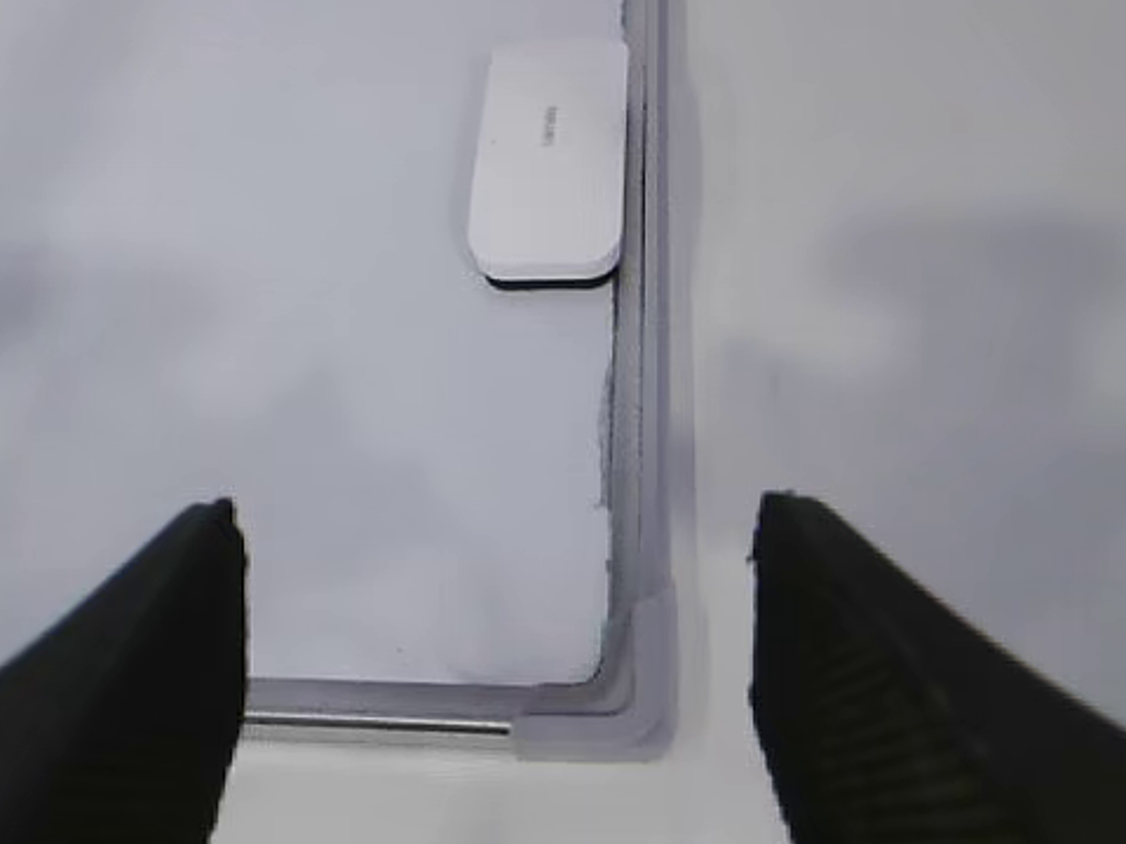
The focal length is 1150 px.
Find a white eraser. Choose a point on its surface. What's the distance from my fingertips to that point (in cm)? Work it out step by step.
Where the fingertips would meet: pixel (494, 571), depth ≈ 12.1 cm
White eraser: pixel (550, 167), depth ≈ 46.4 cm
Forward = object depth - fingertip depth = 46.4 - 12.1 = 34.3 cm
Right of the fingertips ≈ 1.9 cm
Down from the fingertips ≈ -9.1 cm
Distance = √(forward² + right² + down²) = √(34.3² + 1.9² + (-9.1)²) = 35.5 cm
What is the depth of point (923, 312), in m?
0.447
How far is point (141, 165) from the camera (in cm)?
54.5
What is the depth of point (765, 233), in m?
0.481
